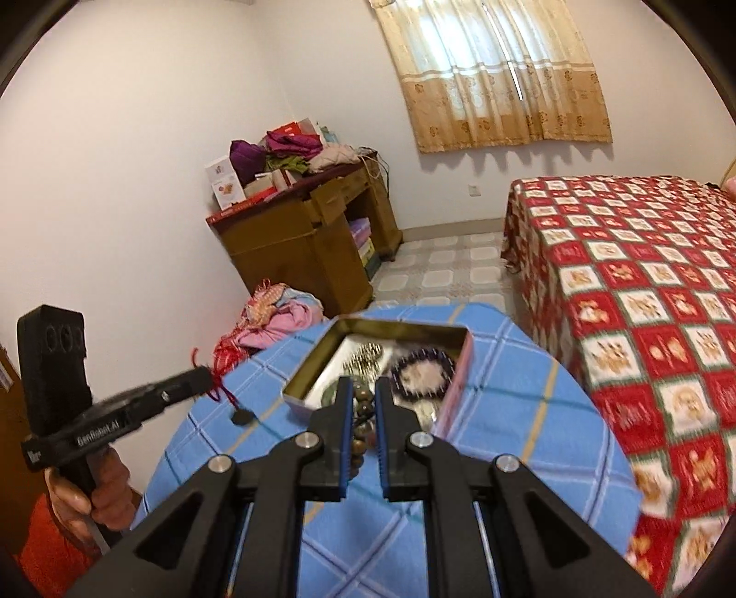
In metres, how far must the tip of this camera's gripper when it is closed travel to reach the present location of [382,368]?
0.243

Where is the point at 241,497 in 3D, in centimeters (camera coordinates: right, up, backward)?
(-3.3, -5.2, -6.2)

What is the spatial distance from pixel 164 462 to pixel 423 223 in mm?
2263

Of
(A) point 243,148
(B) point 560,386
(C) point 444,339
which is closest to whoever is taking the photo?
(B) point 560,386

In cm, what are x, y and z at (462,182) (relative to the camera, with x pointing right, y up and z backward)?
(76.7, 98.5, -184.9)

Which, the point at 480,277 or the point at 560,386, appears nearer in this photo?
the point at 560,386

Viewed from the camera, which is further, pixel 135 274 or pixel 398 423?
pixel 135 274

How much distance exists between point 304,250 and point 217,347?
2.171 ft

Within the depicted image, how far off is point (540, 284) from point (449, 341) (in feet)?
1.602

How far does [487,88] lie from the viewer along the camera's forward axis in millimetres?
1270

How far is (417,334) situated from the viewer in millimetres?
362

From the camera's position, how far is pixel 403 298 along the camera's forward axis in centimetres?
164.4

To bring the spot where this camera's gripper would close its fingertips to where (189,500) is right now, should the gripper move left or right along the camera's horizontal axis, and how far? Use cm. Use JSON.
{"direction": "left", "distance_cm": 4.4}

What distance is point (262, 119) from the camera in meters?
1.601

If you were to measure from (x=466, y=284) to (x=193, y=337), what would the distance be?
4.894ft

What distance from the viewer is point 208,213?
1293mm

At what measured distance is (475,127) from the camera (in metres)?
1.493

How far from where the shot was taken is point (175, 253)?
111.7 centimetres

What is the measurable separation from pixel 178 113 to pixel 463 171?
6.325ft

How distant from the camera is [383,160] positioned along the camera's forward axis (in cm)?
194.3

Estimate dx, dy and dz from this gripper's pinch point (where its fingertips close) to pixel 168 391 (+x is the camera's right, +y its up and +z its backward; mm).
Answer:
(-131, -16, -26)

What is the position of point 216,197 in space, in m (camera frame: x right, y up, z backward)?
(-0.717, 0.585, -1.202)

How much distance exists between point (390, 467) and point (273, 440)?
0.991ft

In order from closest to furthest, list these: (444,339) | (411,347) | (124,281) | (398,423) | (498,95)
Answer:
(398,423) → (444,339) → (411,347) → (124,281) → (498,95)

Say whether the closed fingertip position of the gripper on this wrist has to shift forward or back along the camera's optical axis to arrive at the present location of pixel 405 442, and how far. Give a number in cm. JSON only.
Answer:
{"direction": "back", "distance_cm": 5.0}

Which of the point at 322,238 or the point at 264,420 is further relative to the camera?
the point at 322,238

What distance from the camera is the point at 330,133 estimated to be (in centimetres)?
186.4
